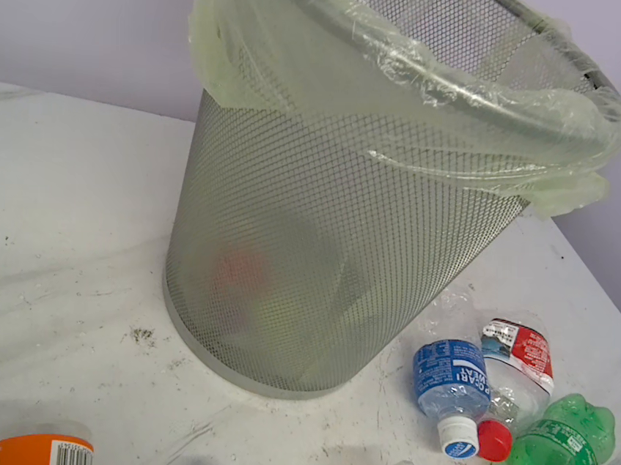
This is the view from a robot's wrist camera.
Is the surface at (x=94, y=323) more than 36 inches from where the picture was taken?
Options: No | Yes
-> No
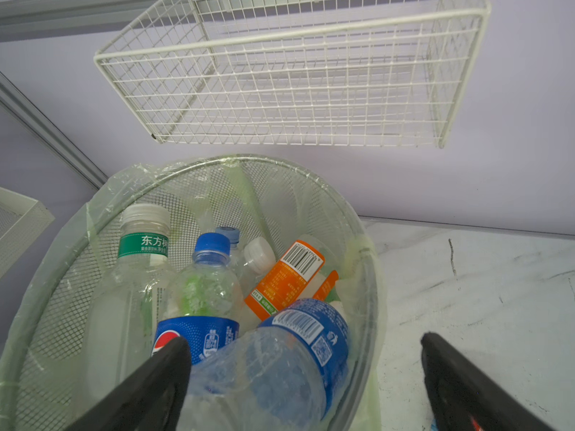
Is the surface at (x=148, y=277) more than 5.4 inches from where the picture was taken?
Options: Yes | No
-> Yes
